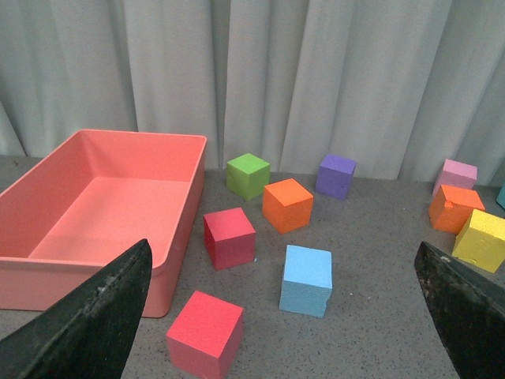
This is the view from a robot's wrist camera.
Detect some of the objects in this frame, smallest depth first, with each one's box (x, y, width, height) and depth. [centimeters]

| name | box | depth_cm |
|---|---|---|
| pink cube | [166, 291, 78, 88] | 30.8 |
| light blue cube | [279, 245, 53, 72] | 37.1 |
| pink cube | [204, 208, 52, 62] | 42.9 |
| yellow cube | [452, 209, 53, 64] | 47.6 |
| orange cube | [263, 178, 50, 56] | 50.1 |
| orange cube | [428, 185, 57, 49] | 53.7 |
| green cube | [226, 153, 44, 48] | 57.8 |
| gray curtain | [0, 0, 505, 186] | 58.9 |
| pink plastic bin | [0, 130, 207, 187] | 60.0 |
| purple cube | [316, 154, 41, 45] | 60.4 |
| pink cube | [432, 159, 45, 37] | 61.1 |
| light blue cube | [496, 184, 9, 24] | 64.6 |

